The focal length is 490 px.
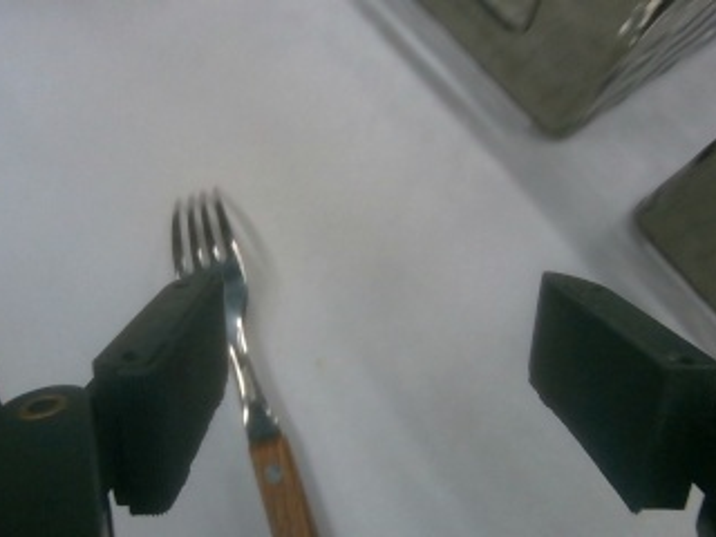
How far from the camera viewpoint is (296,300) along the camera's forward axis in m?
0.19

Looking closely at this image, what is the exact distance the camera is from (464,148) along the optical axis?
0.688 feet

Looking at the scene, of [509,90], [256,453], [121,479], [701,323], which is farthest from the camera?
[509,90]

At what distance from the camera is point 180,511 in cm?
16.8

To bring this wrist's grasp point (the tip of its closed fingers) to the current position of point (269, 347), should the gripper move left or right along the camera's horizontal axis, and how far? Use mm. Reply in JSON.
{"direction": "left", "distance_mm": 37}

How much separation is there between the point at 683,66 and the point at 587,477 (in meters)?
0.18

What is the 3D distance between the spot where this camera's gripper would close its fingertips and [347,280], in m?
0.08

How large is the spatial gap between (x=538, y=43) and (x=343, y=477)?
6.75 inches

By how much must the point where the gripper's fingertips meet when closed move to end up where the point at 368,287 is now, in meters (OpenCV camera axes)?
(0.000, -0.001, 0.080)

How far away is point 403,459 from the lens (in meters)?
0.17

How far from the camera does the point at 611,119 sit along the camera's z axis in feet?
0.70

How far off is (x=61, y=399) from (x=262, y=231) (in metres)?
0.14

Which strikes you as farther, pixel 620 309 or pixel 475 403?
pixel 475 403

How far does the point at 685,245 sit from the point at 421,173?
0.327 feet

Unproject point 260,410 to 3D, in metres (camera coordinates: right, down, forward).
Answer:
(-0.035, 0.051, 0.171)

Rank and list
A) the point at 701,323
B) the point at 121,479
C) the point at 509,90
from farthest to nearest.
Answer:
the point at 509,90 > the point at 701,323 > the point at 121,479

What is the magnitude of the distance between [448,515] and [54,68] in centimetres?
26.0

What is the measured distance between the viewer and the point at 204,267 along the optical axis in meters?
0.18

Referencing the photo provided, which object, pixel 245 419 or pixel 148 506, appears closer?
pixel 148 506

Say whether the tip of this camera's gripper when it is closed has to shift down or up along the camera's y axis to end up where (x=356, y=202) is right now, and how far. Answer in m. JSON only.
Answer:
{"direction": "up", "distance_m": 0.036}

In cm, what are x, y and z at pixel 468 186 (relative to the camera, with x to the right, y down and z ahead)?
(4.6, -3.4, 20.4)

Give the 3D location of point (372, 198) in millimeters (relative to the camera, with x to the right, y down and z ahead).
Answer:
(6, -29, 204)

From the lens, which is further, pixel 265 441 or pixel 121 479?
pixel 265 441

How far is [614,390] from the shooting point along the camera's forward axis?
7.9 cm

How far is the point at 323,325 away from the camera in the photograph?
188 millimetres

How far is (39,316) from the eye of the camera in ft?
0.62

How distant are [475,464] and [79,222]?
0.609 feet
